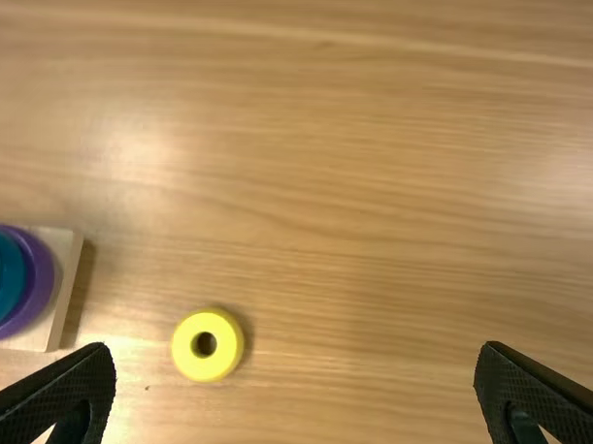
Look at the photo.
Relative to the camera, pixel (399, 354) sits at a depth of 27.2 centimeters.
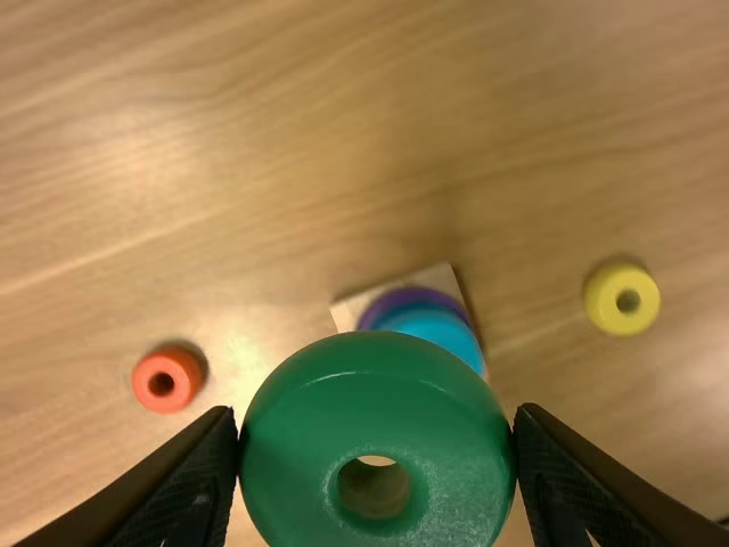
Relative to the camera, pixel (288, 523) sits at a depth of 8.7 centimeters.
